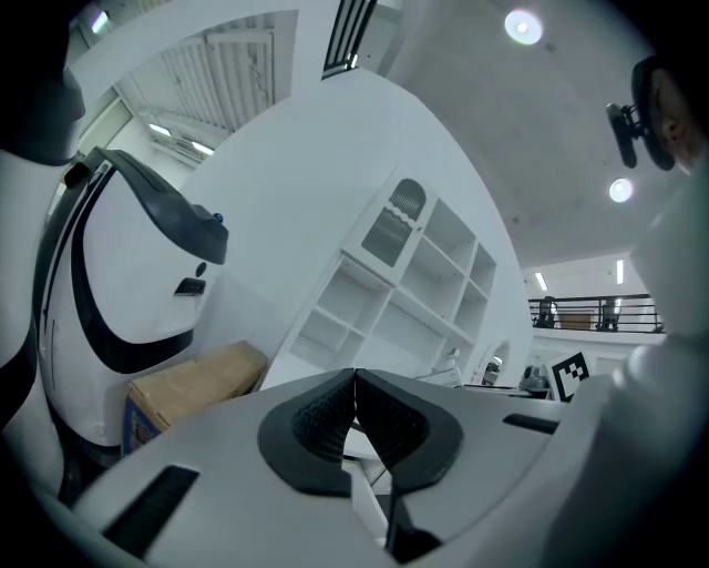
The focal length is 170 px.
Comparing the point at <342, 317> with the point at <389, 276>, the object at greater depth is the point at <342, 317>.
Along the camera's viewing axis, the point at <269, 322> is 31.8 in out.
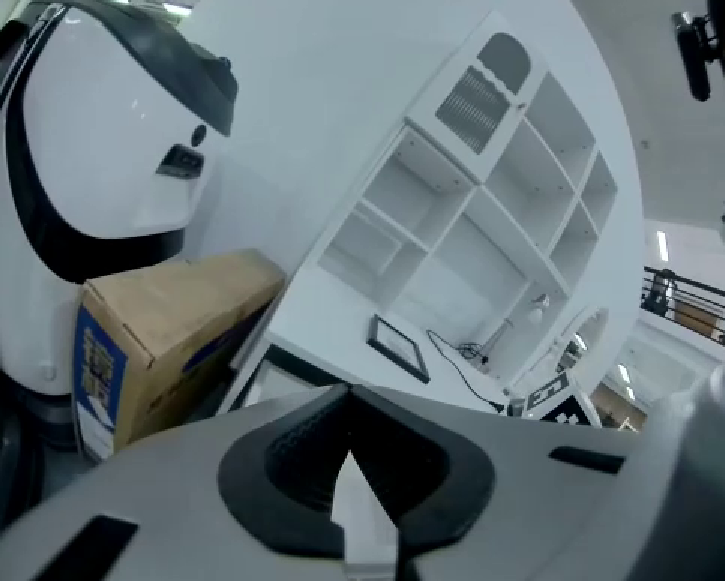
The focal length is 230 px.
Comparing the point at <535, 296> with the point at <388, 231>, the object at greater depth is the point at <535, 296>.
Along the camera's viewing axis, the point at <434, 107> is 19.8 in out.
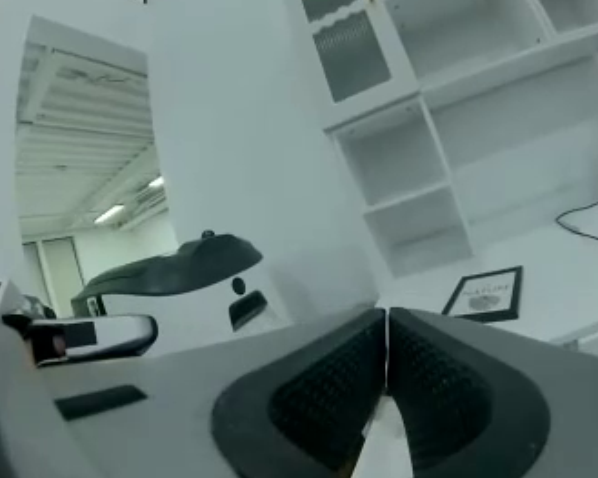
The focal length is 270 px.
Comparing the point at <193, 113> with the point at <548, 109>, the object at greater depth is the point at <193, 113>.
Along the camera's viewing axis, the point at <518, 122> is 24.8 in out.
